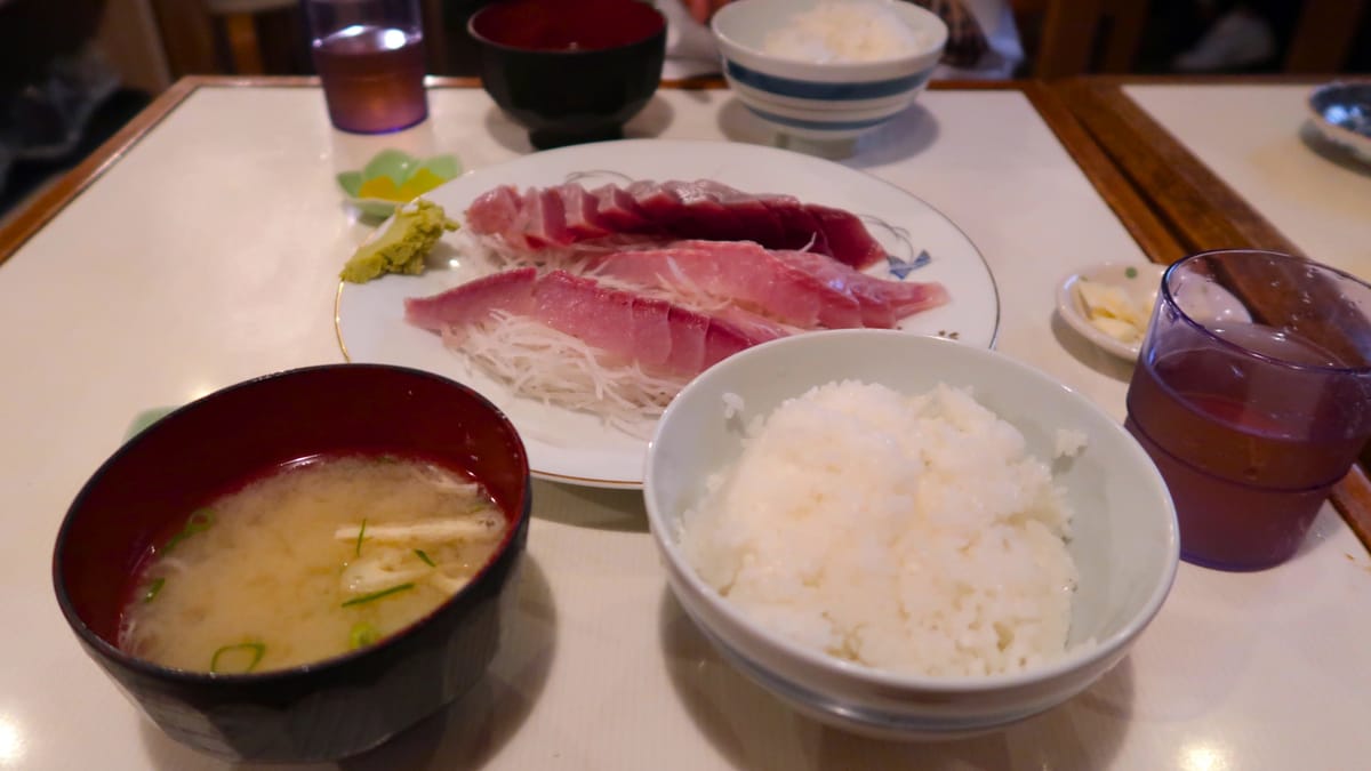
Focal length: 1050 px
Input: Any idea how wide the bowl of white rice at pixel (906, 531) is?
a. 0.126 m b. 0.084 m c. 0.057 m
Output: a.
Input: The bowl of white rice at pixel (906, 531) is how far from the camera?
a. 0.542 m b. 0.249 m
Output: b.
